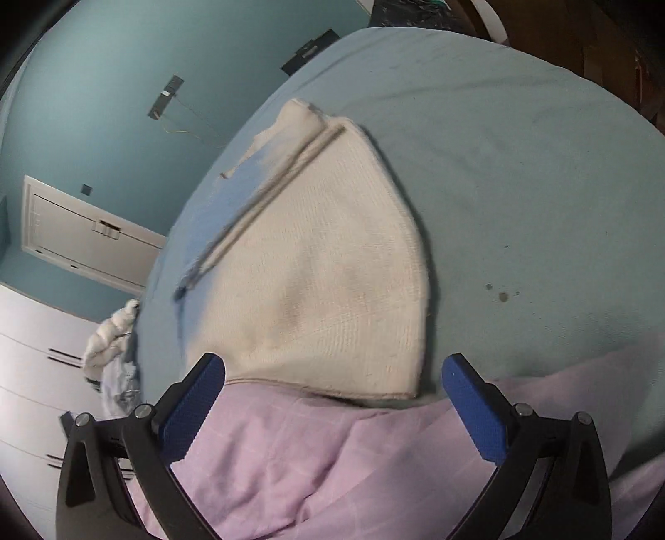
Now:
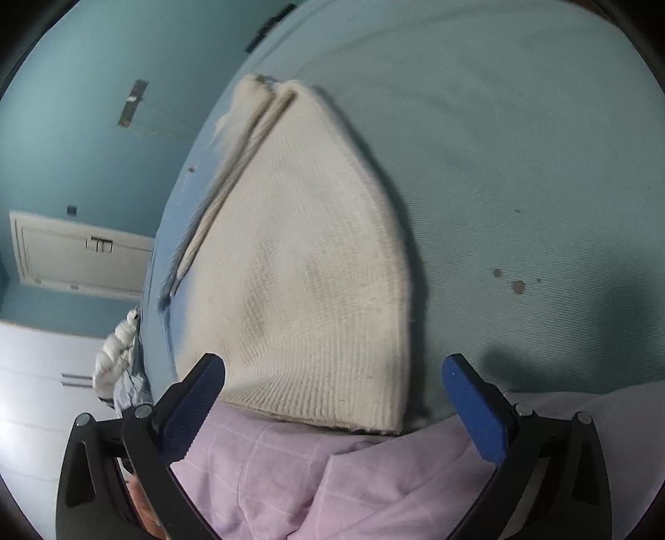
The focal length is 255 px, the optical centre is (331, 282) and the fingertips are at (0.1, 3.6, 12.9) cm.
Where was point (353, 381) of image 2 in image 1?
[379, 359]
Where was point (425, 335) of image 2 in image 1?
[436, 328]
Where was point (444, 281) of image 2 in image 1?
[451, 291]
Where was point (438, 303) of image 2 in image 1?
[446, 306]
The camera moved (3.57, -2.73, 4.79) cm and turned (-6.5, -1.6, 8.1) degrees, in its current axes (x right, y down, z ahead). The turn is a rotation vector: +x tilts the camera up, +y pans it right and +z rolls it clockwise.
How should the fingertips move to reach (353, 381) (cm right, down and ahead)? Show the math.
Same point in image 1: (379, 359)
Lens distortion: small
Corrected for the turn = (379, 359) rotated by (6.5, 1.6, -8.1) degrees = (393, 321)
Shift in y = 321 - 381 = -60 px
Pixels from centre = 321 - 282 = 39 px
Depth = (focal length * move down - pixels from centre * move ahead) / shift = (255 * (-2.73) - 39 * 4.79) / (-60) = (-696.15 - 186.81) / (-60) = -882.96 / (-60) = 14.7 cm
Right of the camera ~ 1.3 cm
Down from the camera ~ 6.0 cm
Offset = (right, down, depth) - fingertips = (1.3, 6.0, 14.7) - (0.1, 3.6, 12.9) = (1.2, 2.4, 1.8) cm
If I closed now, would that point be between the fingertips? no
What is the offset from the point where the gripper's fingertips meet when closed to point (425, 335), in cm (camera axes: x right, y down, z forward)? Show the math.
Same point in image 1: (436, 328)
Lens distortion: small
Corrected for the turn = (436, 328) rotated by (6.5, 1.6, -8.1) degrees = (447, 283)
Shift in y = 283 - 335 = -52 px
Pixels from centre = 283 - 282 = 1 px
Depth = (focal length * move down - pixels from centre * move ahead) / shift = (255 * (-2.73) - 1 * 4.79) / (-52) = (-696.15 - 4.79) / (-52) = -700.94 / (-52) = 13.5 cm
Right of the camera ~ 5.3 cm
Down from the camera ~ 3.0 cm
Offset = (right, down, depth) - fingertips = (5.3, 3.0, 13.5) - (0.1, 3.6, 12.9) = (5.2, -0.6, 0.6) cm
If I closed now, would that point be between the fingertips? no
